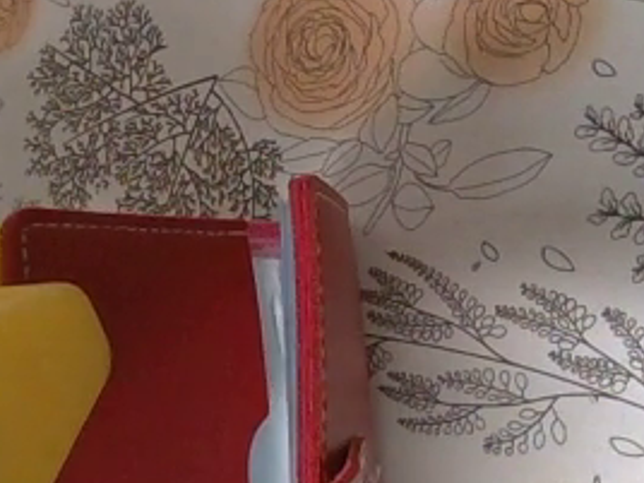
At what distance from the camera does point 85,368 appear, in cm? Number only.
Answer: 13.6
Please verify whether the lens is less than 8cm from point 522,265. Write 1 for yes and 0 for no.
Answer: 0
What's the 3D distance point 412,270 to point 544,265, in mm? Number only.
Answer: 27
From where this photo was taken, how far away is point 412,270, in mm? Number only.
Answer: 200
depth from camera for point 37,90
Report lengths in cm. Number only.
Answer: 25.0
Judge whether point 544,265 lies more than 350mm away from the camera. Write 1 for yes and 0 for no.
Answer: 0
